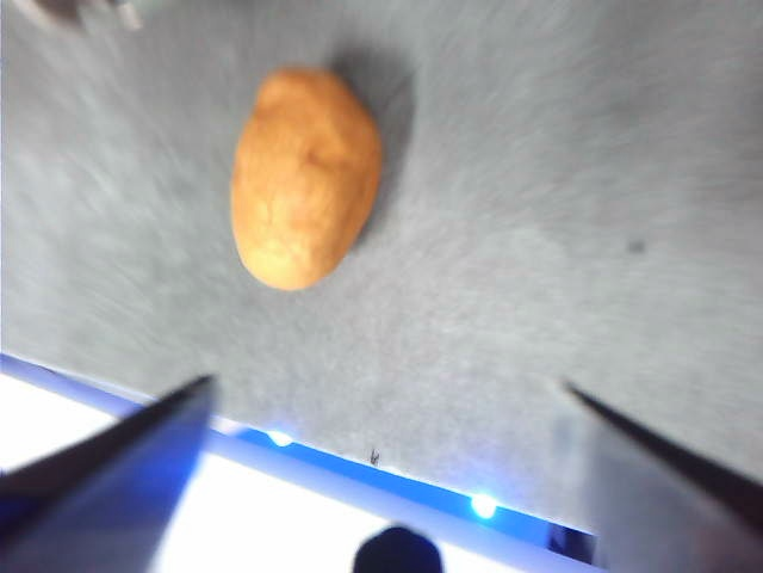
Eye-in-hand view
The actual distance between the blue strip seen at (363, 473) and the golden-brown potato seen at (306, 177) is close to 16.4 centimetres.
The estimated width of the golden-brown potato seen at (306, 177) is 6.2 centimetres.
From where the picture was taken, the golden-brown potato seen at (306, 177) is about 21.2 centimetres away.
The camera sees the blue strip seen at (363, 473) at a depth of 28.9 centimetres.
